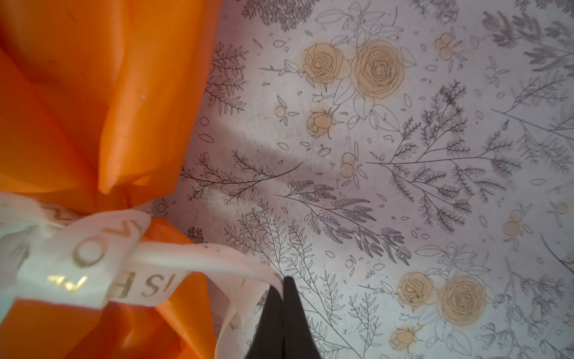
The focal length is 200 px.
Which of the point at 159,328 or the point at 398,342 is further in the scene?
the point at 398,342

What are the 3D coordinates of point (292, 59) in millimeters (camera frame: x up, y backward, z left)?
(77, -144, -6)

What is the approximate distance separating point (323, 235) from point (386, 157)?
7.3 centimetres

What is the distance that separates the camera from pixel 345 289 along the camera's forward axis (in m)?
0.157

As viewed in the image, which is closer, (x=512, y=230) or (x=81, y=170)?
(x=81, y=170)

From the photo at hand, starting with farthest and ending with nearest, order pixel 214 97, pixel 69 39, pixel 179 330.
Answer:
pixel 214 97 → pixel 179 330 → pixel 69 39

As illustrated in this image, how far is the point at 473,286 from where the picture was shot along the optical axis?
160 millimetres

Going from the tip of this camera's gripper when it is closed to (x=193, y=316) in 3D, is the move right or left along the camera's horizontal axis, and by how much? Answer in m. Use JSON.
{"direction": "left", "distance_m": 0.050}

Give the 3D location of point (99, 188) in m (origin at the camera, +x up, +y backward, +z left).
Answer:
(-0.006, -0.093, 0.085)

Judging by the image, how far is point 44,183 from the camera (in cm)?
7.9

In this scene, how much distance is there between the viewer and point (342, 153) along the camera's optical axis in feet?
0.492

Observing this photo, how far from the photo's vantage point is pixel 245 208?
15.0 centimetres

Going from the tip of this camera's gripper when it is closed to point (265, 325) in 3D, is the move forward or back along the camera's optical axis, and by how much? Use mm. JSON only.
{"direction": "back", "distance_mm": 28}

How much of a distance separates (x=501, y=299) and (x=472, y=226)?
6.2 cm

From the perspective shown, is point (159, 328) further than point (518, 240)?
No

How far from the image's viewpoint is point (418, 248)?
157 millimetres

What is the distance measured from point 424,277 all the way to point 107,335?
0.206m

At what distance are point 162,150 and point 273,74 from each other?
9.0cm

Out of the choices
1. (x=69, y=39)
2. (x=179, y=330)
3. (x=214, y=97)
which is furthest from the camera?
(x=214, y=97)

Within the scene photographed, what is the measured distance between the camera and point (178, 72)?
8.7 cm

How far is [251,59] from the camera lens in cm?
14.3

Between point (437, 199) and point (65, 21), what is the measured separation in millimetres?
233

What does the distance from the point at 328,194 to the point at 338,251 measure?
42 mm

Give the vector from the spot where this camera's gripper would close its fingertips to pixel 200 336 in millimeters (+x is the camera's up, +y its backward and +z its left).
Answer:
(-35, -20, 46)

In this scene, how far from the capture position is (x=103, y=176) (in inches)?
3.54

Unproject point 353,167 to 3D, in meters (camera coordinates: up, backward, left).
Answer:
(0.005, -0.151, -0.053)

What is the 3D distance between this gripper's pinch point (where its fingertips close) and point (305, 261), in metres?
0.063
